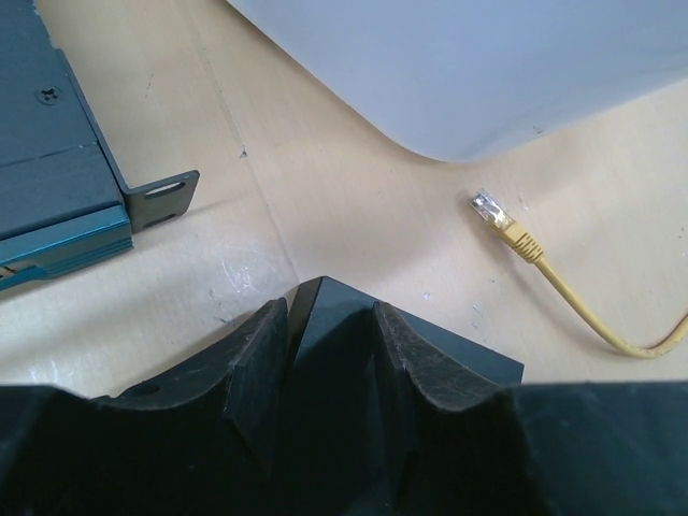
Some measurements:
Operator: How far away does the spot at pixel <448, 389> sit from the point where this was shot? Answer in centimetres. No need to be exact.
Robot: 7 cm
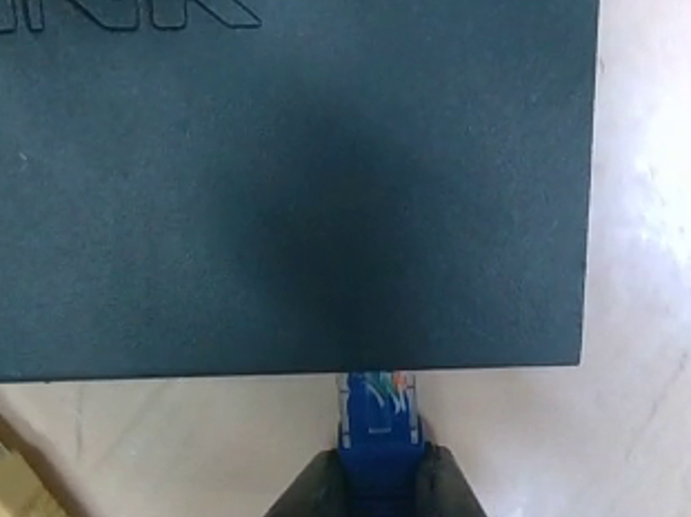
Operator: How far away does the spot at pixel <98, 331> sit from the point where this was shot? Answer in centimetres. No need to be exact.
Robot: 12 cm
